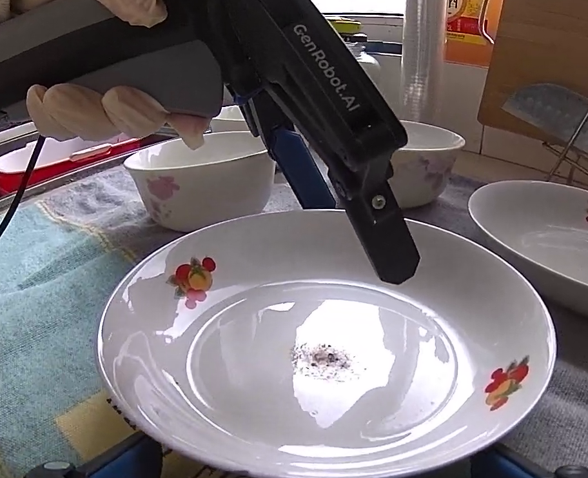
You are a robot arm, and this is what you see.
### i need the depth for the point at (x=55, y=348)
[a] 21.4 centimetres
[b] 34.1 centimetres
a

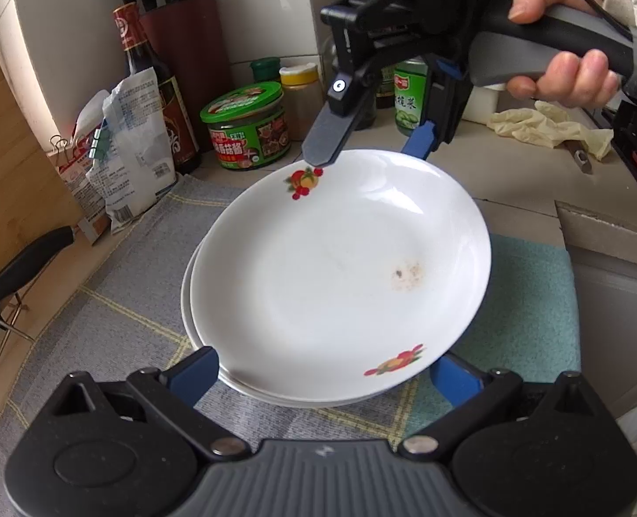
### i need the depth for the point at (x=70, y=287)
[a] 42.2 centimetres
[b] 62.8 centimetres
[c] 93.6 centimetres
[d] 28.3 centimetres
d

